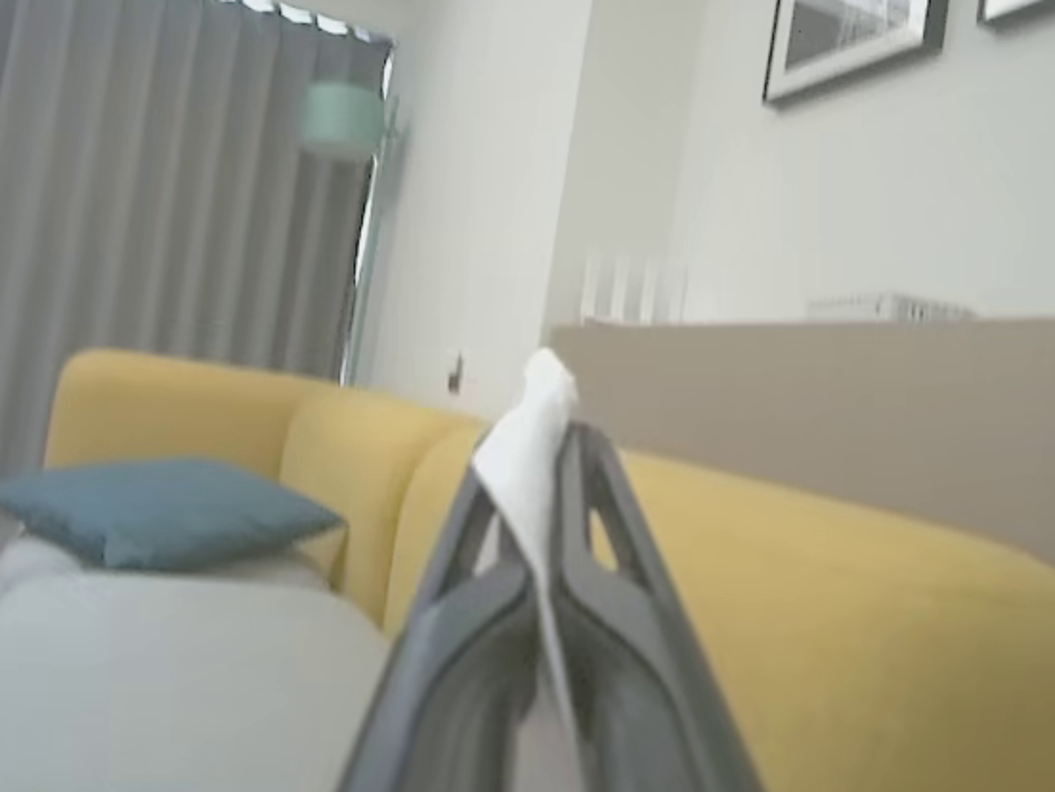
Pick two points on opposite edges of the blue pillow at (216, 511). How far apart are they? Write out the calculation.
Physical span ≈ 51.3 cm
Edges: (23, 523), (322, 506)
Span in pixels = √((322 − 23)² + (523 − 506)²) = 299 px
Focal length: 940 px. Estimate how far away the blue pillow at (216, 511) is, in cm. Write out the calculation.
Distance = focal length × physical span ÷ span in pixels = 940 × 51.3 ÷ 299 = 161.3 cm
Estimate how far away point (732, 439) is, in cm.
131.3
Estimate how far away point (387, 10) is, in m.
3.78
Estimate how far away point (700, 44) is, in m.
2.08
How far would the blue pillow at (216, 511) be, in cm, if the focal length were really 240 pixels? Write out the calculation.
Distance = focal length × physical span ÷ span in pixels = 240 × 51.3 ÷ 299 = 41.2 cm
